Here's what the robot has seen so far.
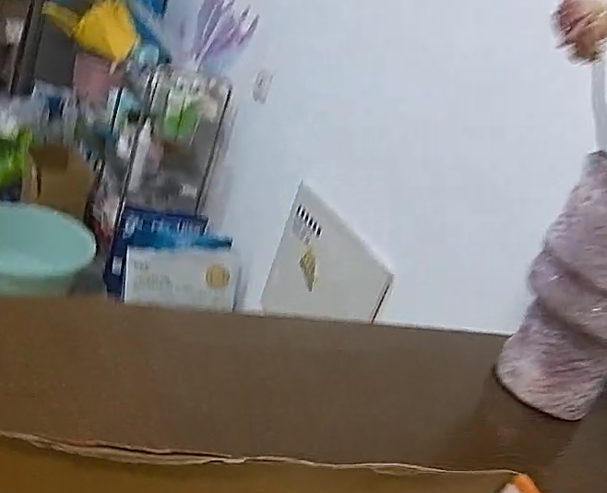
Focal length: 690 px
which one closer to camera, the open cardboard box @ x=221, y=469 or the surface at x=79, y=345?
the open cardboard box @ x=221, y=469

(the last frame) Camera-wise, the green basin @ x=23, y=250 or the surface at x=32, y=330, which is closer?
the surface at x=32, y=330

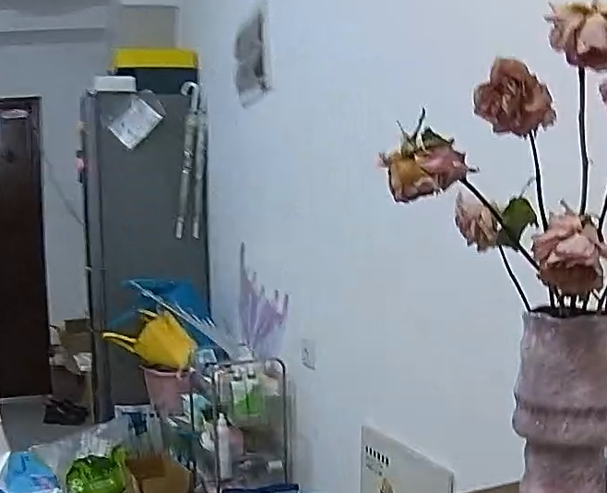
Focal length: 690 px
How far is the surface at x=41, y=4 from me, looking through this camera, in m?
about 4.161 meters

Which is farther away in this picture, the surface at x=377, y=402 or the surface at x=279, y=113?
the surface at x=279, y=113

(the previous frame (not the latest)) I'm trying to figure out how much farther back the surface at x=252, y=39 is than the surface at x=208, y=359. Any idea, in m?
about 1.431 meters

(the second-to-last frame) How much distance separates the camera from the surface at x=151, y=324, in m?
about 0.532 meters

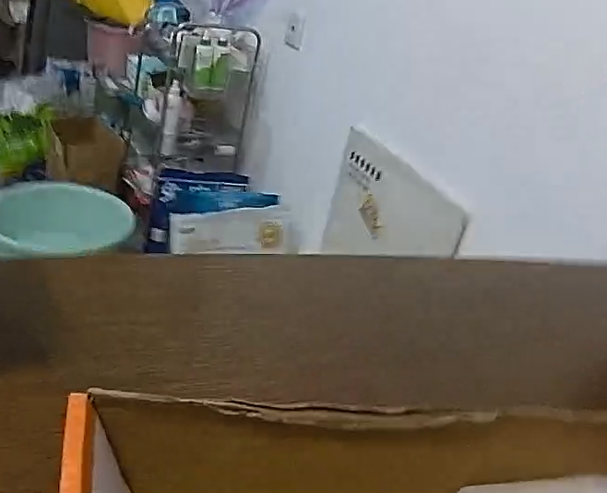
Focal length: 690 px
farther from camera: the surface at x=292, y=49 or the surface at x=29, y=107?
the surface at x=29, y=107

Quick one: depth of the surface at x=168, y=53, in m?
about 1.857 meters

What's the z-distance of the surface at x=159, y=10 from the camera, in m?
about 2.073 meters

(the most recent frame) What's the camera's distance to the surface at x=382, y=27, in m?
about 1.378 meters

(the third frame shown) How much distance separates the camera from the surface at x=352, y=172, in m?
about 1.456 meters

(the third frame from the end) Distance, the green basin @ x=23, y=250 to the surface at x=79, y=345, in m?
about 1.508 meters

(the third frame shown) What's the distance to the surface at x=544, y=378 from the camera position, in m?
about 0.408 meters

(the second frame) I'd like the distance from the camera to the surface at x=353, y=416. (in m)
about 1.788 meters

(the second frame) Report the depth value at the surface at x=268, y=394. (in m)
about 2.178 meters

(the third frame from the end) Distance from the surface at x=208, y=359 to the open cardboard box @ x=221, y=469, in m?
about 0.201 meters

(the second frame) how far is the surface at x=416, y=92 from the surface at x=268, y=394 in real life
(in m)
about 1.141 meters

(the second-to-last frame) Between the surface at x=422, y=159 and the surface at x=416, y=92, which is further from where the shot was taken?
the surface at x=416, y=92

